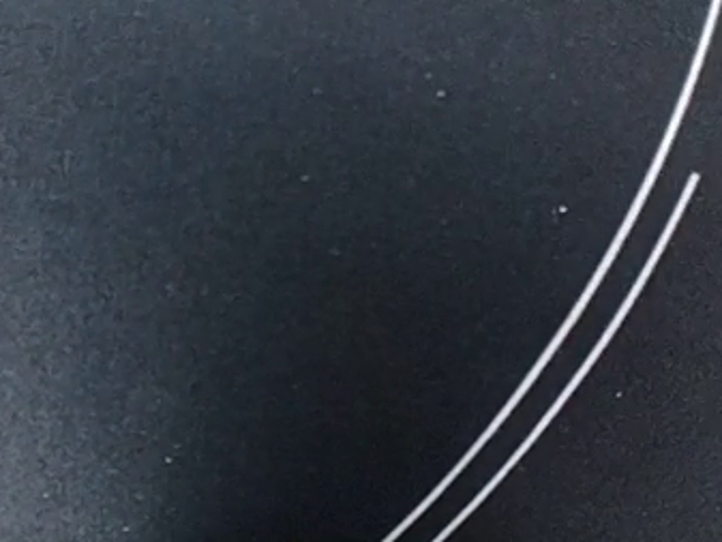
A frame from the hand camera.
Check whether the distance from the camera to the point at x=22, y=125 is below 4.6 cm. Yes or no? no
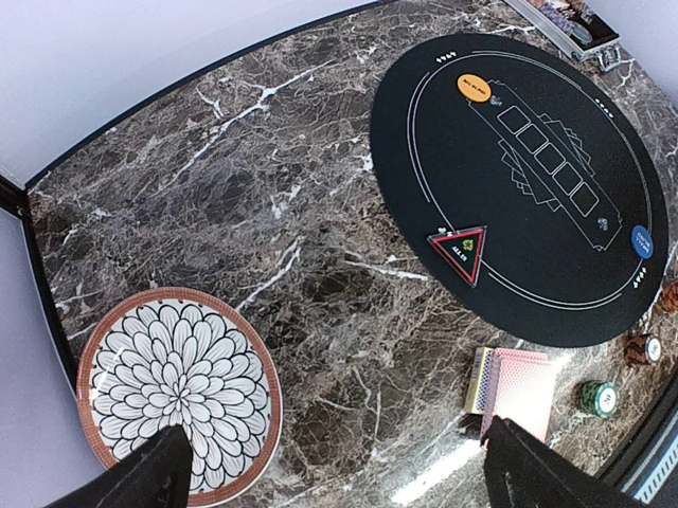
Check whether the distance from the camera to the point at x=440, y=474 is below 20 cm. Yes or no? no
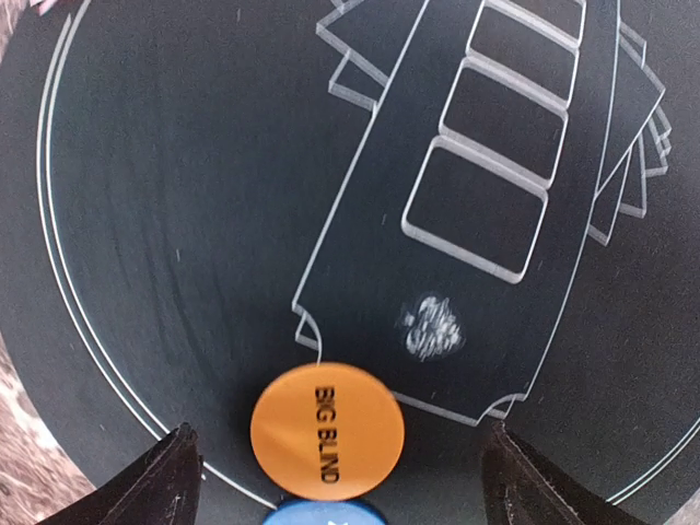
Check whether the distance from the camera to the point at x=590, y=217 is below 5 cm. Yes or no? no
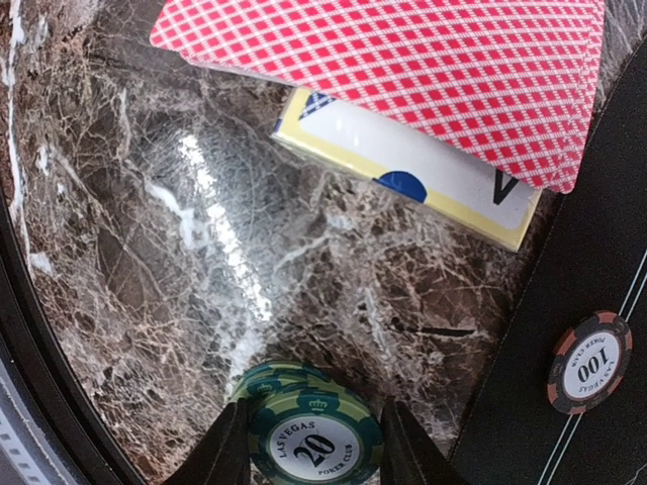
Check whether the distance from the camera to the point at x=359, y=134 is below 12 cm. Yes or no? yes
